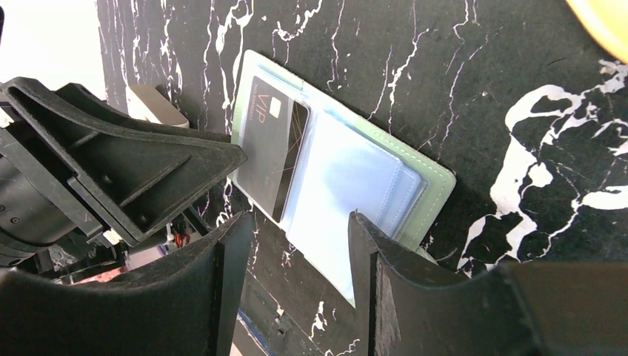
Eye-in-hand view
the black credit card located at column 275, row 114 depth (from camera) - 21 cm.
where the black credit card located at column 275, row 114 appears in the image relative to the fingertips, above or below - Above.
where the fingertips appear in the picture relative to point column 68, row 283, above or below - Above.
